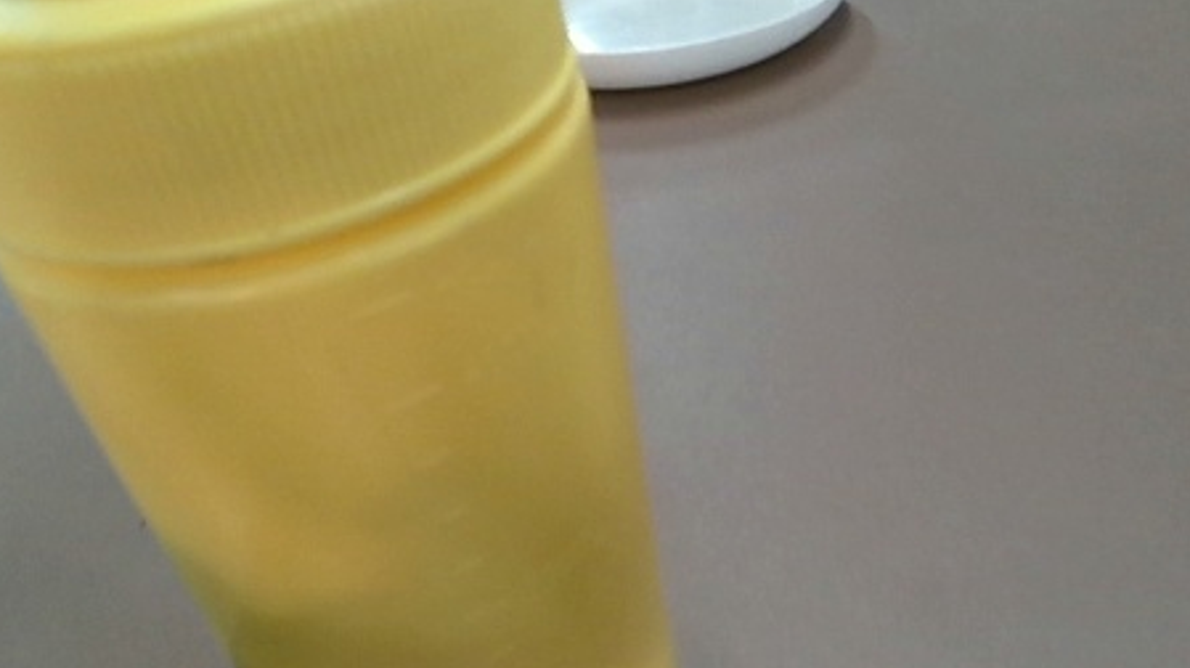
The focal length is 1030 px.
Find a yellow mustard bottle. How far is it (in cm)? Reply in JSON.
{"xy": [250, 91], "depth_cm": 7.6}
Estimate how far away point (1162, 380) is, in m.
0.261
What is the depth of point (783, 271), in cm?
31.9
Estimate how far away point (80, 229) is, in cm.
8.1
